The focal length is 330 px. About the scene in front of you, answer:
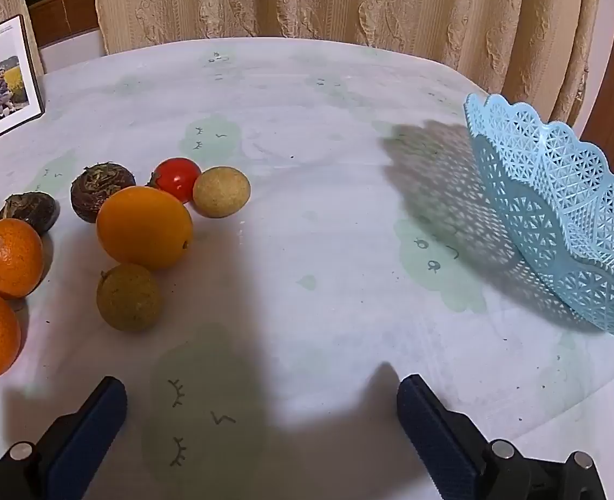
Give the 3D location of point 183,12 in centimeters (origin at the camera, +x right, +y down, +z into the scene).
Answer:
(-20.2, -44.4, 46.6)

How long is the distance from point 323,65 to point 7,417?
1.385 ft

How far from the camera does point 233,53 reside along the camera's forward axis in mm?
360

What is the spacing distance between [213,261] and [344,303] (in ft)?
0.194

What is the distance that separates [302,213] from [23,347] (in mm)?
150

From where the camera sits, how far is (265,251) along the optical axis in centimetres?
14.9

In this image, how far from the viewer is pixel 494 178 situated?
0.454ft

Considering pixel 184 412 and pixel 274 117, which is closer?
pixel 184 412

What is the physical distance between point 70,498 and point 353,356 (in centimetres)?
10.4

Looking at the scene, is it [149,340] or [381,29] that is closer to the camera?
[149,340]

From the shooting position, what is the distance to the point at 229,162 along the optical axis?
0.196 meters

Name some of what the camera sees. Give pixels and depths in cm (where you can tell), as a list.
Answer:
- table [317,111]: 25.8 cm
- light blue lattice basket [587,236]

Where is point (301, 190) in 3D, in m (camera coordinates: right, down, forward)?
(-0.003, -0.032, 0.182)

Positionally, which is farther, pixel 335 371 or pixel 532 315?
pixel 532 315

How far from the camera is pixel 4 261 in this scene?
0.329 feet

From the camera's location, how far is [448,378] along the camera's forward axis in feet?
0.379

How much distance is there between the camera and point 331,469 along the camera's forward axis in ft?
0.294

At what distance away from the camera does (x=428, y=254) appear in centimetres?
15.9
